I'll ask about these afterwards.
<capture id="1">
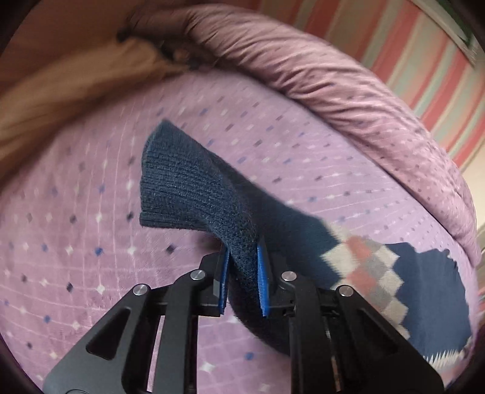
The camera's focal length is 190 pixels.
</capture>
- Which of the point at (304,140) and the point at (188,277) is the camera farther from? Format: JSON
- {"answer": "point at (304,140)"}
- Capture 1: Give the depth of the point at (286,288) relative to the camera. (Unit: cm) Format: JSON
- {"answer_cm": 6.9}
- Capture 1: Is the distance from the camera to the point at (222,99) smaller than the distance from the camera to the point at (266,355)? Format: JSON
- {"answer": false}
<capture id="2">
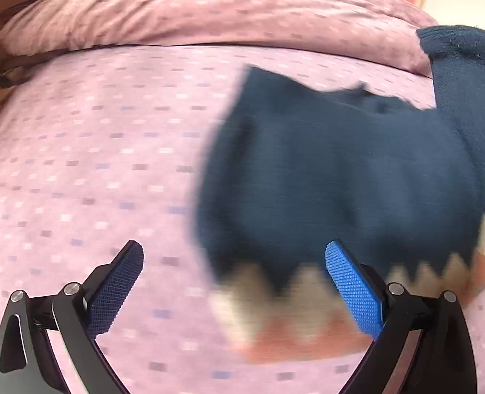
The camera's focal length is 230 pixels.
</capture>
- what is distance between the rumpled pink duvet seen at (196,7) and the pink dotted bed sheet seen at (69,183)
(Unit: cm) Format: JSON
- {"answer_cm": 37.8}
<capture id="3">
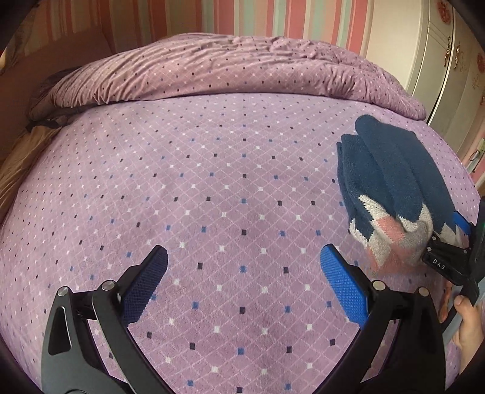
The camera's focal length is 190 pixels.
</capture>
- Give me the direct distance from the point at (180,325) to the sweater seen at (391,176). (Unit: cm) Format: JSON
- {"answer_cm": 32.8}
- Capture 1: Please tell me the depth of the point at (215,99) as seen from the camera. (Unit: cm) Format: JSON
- {"answer_cm": 32.8}
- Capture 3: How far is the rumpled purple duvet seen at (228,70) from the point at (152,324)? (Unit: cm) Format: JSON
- {"answer_cm": 62.1}
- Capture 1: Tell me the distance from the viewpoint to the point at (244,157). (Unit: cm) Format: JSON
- {"answer_cm": 24.9}
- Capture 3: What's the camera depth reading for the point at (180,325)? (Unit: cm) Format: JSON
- {"answer_cm": 16.3}
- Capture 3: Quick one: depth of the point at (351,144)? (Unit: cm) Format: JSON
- {"answer_cm": 29.8}
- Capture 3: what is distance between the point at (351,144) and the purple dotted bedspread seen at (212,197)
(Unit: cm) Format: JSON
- {"answer_cm": 26.8}
